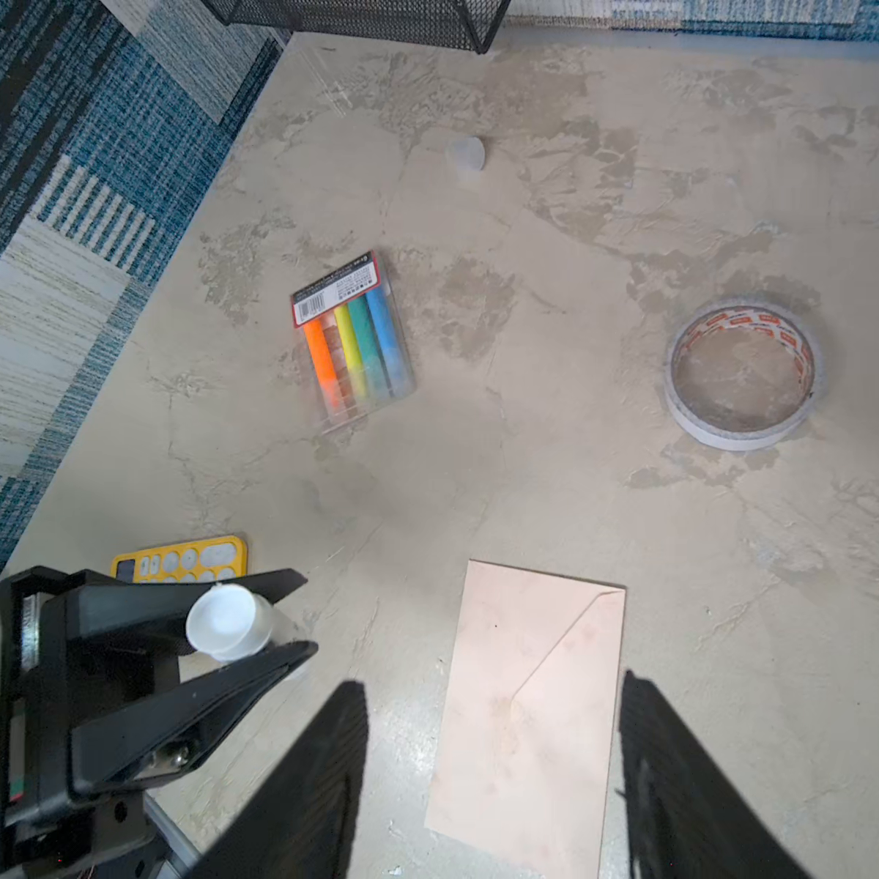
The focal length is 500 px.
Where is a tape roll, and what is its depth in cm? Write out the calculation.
Position in the image: (754, 316)
Endpoints: (682, 428), (800, 322)
Apparent size = sqrt((800 - 682)**2 + (428 - 322)**2) = 159 px
Actual size ~ 9.5 cm
Depth = focal length * actual size / apparent size = 500 * 9.5 / 159 = 29.9 cm
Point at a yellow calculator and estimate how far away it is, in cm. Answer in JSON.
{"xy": [206, 559], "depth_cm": 42.2}
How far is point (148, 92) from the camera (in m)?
0.556
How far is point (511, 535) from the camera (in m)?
0.356
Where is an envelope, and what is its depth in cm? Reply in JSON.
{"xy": [534, 672], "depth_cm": 32.5}
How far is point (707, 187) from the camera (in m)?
0.377
